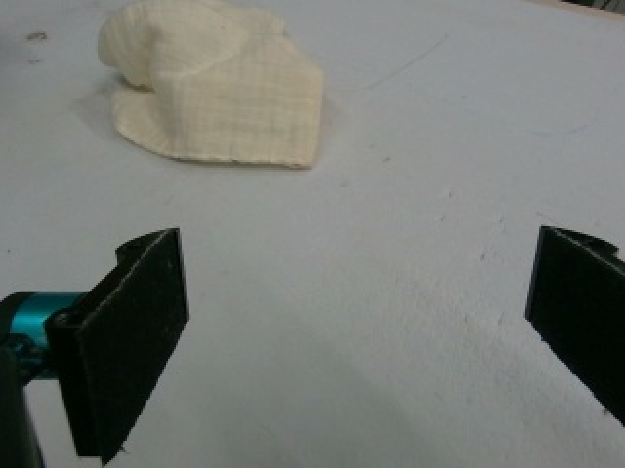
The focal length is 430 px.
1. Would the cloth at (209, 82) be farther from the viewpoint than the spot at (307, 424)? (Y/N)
Y.
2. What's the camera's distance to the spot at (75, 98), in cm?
30.5cm.
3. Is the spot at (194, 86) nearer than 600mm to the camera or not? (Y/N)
Y.
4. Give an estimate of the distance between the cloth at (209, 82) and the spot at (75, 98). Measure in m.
0.130m.
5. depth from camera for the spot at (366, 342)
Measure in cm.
16.5cm.
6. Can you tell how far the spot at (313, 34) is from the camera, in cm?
35.6cm.
